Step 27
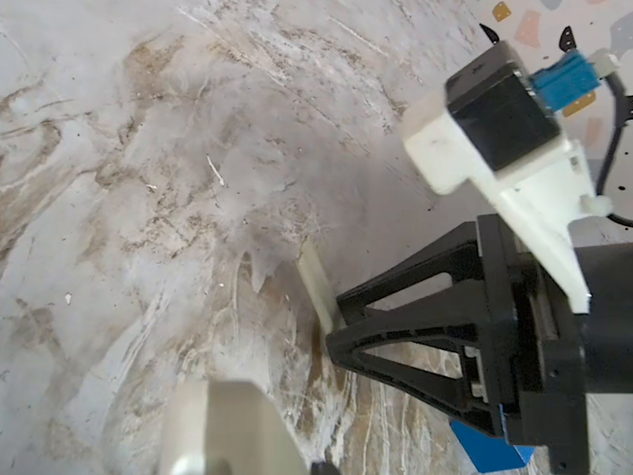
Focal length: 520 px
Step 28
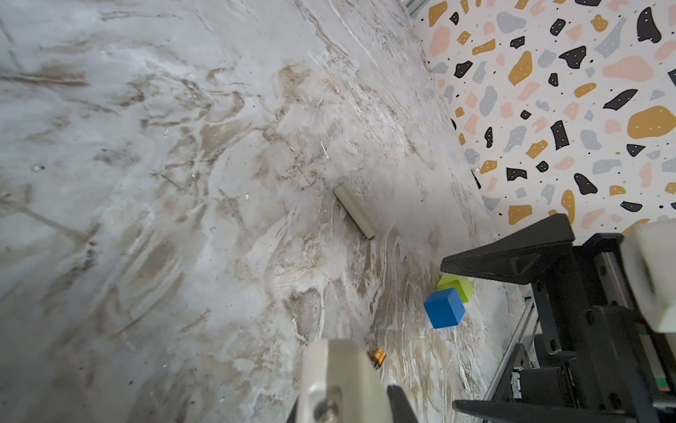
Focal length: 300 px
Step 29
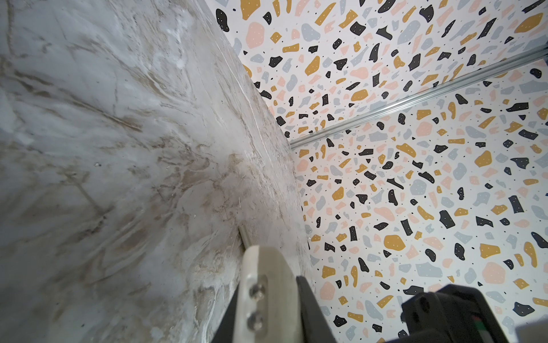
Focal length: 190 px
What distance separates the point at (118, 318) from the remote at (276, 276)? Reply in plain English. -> Measured point to point, the point at (118, 318) and the remote at (276, 276) are 14.2 cm apart.
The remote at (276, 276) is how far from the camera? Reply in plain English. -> Seen from the camera, the remote at (276, 276) lies at a depth of 6.5 cm.
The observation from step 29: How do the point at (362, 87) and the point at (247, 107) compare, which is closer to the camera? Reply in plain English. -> Of the point at (362, 87) and the point at (247, 107), nearest the camera position is the point at (247, 107).
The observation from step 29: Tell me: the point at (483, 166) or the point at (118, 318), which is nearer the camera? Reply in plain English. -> From the camera's viewpoint, the closer of the point at (483, 166) and the point at (118, 318) is the point at (118, 318).
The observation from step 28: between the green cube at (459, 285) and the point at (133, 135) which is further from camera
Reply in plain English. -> Of the green cube at (459, 285) and the point at (133, 135), the one with the larger depth is the green cube at (459, 285).
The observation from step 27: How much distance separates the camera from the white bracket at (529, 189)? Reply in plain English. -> The white bracket at (529, 189) has a depth from the camera of 19.5 cm.
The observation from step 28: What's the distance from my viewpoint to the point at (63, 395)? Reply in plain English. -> The point at (63, 395) is at a depth of 11.7 cm.
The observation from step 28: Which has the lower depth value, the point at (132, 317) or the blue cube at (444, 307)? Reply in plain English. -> Looking at the point at (132, 317) and the blue cube at (444, 307), what sits nearer the lens is the point at (132, 317).
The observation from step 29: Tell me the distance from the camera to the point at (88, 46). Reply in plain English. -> From where the picture was taken, the point at (88, 46) is about 16.2 cm away.
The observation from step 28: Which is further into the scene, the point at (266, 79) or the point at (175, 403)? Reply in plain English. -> Comparing the point at (175, 403) and the point at (266, 79), the more distant object is the point at (266, 79).
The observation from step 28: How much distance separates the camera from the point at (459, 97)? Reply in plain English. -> From the lens, the point at (459, 97) is about 74.5 cm away.
